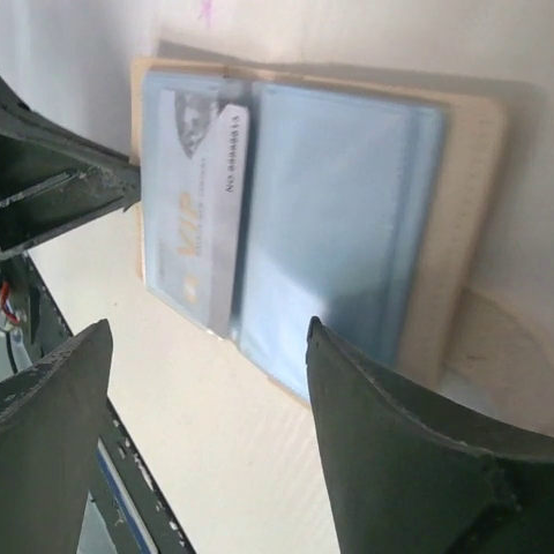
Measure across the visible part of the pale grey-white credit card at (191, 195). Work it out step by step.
Actual span ≈ 8.5 cm
Opposite edges: (181, 310), (200, 95)
Span in pixels = √((200 − 181)² + (310 − 95)²) = 216 px
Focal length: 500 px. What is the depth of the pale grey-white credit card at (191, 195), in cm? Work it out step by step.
Distance from the camera = focal length × actual span ÷ span in pixels = 500 × 8.5 ÷ 216 = 19.7 cm
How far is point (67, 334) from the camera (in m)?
0.408
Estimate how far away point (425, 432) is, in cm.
7.1
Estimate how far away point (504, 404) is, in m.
0.114
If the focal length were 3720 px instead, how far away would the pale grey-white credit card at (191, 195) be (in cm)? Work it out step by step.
Distance from the camera = focal length × actual span ÷ span in pixels = 3720 × 8.5 ÷ 216 = 146.4 cm
